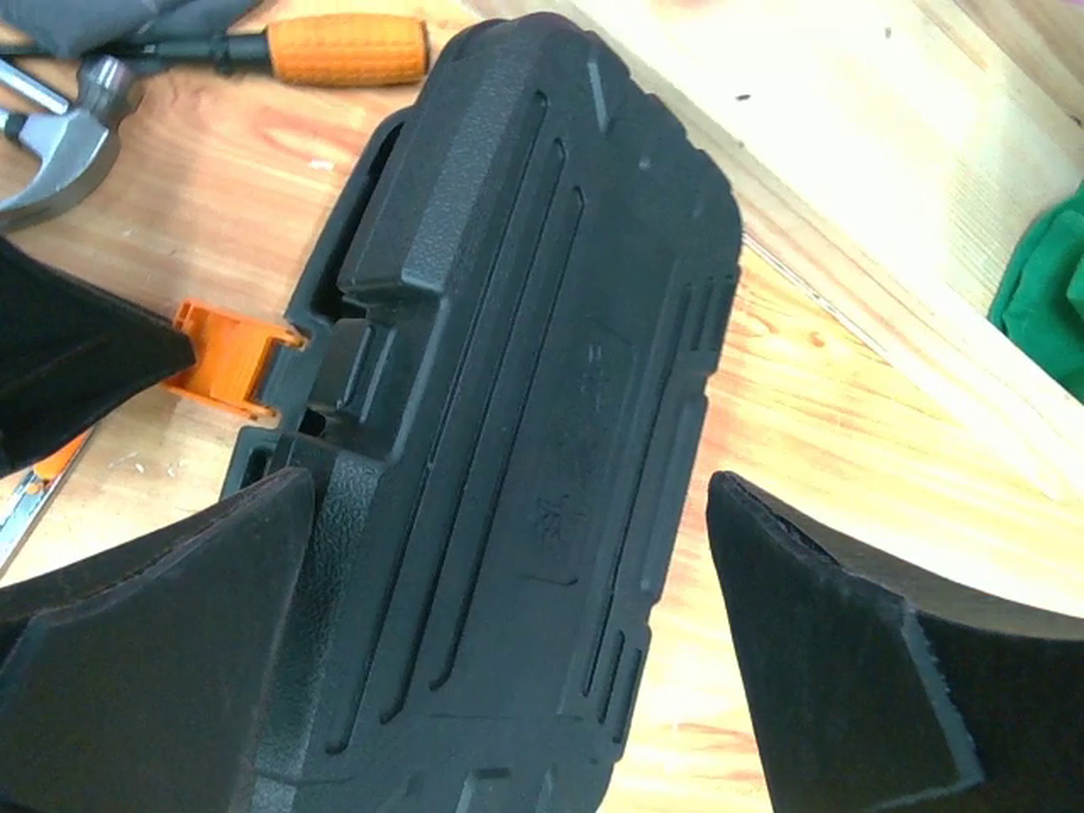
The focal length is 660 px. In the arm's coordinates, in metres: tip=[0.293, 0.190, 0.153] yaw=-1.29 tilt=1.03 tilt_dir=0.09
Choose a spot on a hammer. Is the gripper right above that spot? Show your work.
Hammer: at (73, 139)
Going straight down, the gripper lands at: (483, 489)
Gap right in the image: about -0.132 m
Gap up in the image: about 0.126 m
Image right, in the arm's axes = (cos(yaw), sin(yaw)) = (cos(-1.29), sin(-1.29)) = (0.277, -0.961)
Image up, in the arm's axes = (-sin(yaw), cos(yaw)) = (0.961, 0.277)
Move = gap right * image right + gap up * image up = -0.132 * (0.277, -0.961) + 0.126 * (0.961, 0.277) = (0.085, 0.162) m
Target = tip + move = (0.293, 0.190) + (0.085, 0.162) = (0.378, 0.352) m
Distance to move = sqrt(0.085^2 + 0.162^2) = 0.183 m
Lined up (within 0.02 m)? 0.183 >= 0.02, so no
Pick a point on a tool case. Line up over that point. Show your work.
Tool case: at (510, 309)
Going straight down, the gripper lands at: (483, 489)
Gap right in the image: about 0.007 m
Gap up in the image: about 0.048 m
Image right, in the arm's axes = (cos(yaw), sin(yaw)) = (cos(-1.29), sin(-1.29)) = (0.277, -0.961)
Image up, in the arm's axes = (-sin(yaw), cos(yaw)) = (0.961, 0.277)
Move = gap right * image right + gap up * image up = 0.007 * (0.277, -0.961) + 0.048 * (0.961, 0.277) = (0.048, 0.007) m
Target = tip + move = (0.293, 0.190) + (0.048, 0.007) = (0.341, 0.197) m
Distance to move = sqrt(0.048^2 + 0.007^2) = 0.049 m
Lined up already (within 0.02 m)? 0.049 >= 0.02, so no
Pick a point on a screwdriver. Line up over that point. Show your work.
Screwdriver: at (329, 49)
Going straight down, the gripper lands at: (483, 489)
Gap right in the image: about -0.046 m
Gap up in the image: about 0.176 m
Image right, in the arm's axes = (cos(yaw), sin(yaw)) = (cos(-1.29), sin(-1.29)) = (0.277, -0.961)
Image up, in the arm's axes = (-sin(yaw), cos(yaw)) = (0.961, 0.277)
Move = gap right * image right + gap up * image up = -0.046 * (0.277, -0.961) + 0.176 * (0.961, 0.277) = (0.156, 0.093) m
Target = tip + move = (0.293, 0.190) + (0.156, 0.093) = (0.449, 0.283) m
Distance to move = sqrt(0.156^2 + 0.093^2) = 0.182 m
Lined up already (within 0.02 m)? 0.182 >= 0.02, so no
